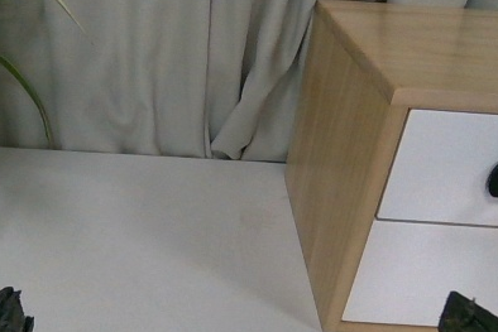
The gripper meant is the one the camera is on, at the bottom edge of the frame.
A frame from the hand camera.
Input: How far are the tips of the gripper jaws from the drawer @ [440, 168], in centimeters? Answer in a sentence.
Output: Measured from the fingertips, the drawer @ [440, 168] is 26.5 cm away.
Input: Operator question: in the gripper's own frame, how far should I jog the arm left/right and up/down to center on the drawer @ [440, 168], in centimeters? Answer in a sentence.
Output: Aligning the claw with the drawer @ [440, 168] in the gripper's frame takes 15.3 cm right and 6.3 cm down.
